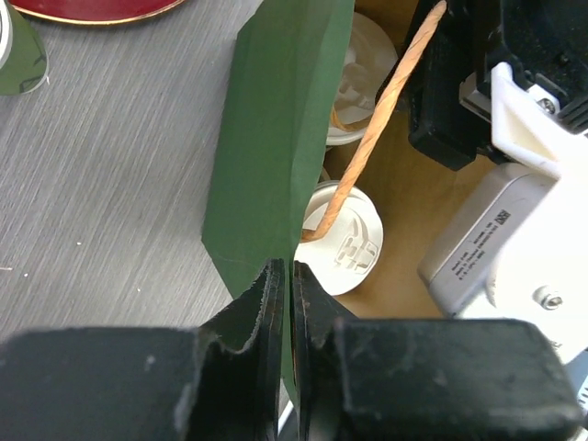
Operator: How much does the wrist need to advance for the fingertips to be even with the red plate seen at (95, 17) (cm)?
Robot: 25.0
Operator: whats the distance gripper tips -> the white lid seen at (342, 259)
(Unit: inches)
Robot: 5.0
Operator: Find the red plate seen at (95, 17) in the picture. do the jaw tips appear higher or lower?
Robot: lower
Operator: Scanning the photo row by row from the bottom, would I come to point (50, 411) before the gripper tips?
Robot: yes
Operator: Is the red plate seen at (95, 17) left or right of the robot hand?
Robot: left
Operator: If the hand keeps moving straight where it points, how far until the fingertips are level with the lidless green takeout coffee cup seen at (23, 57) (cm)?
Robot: 17.2
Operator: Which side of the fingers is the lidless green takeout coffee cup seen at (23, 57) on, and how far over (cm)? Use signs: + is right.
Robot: -18.8
